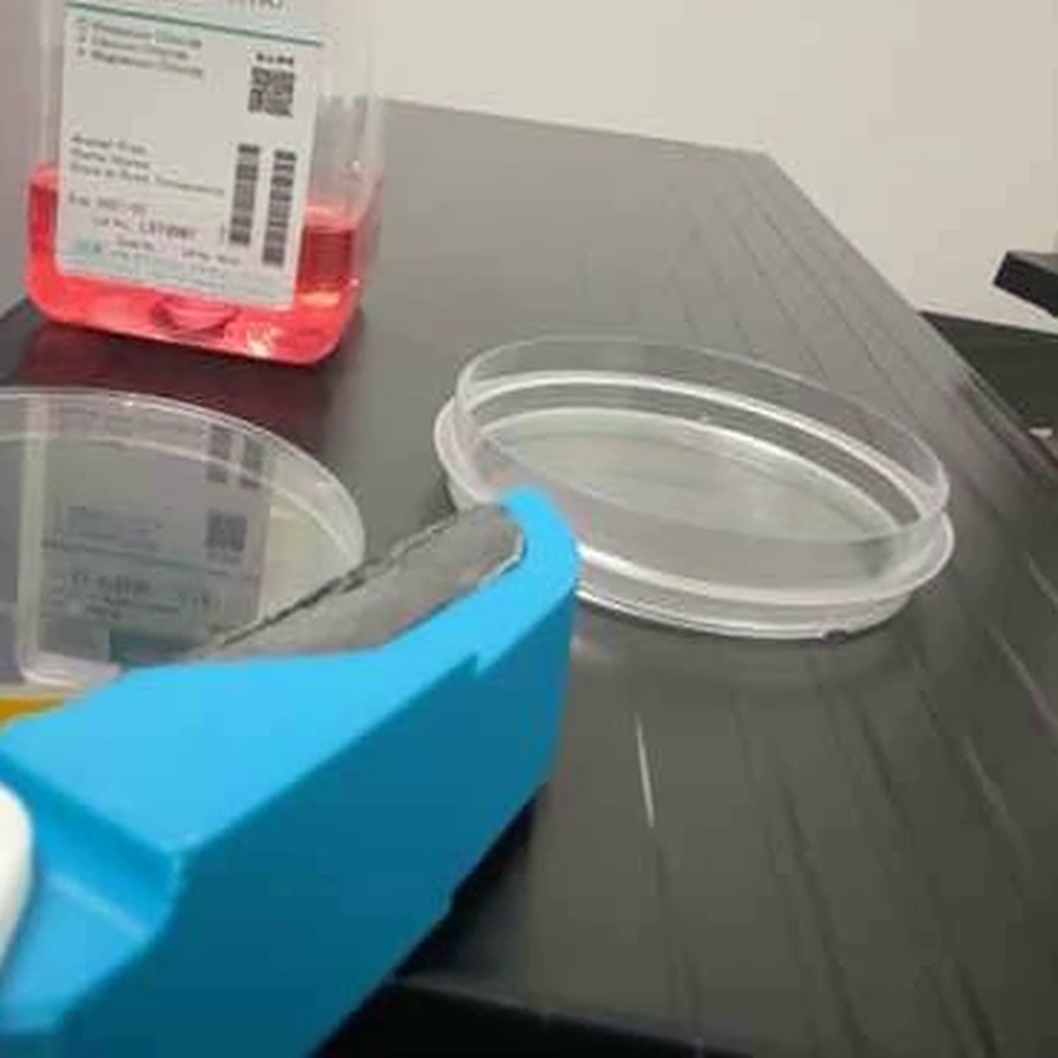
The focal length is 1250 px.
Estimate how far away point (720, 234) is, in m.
0.47
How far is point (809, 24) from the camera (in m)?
1.08
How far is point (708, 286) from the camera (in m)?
0.40
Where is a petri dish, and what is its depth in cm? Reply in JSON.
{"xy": [740, 498], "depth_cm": 24.9}
